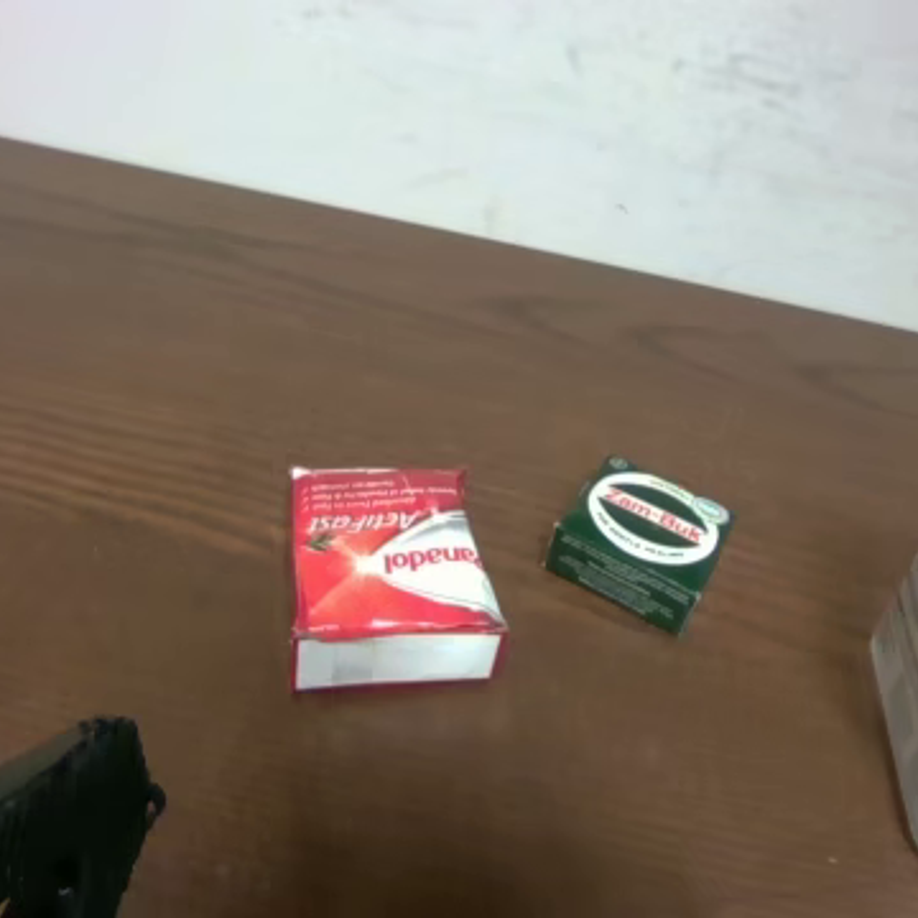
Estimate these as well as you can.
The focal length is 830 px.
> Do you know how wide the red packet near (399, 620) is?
6.3 cm.
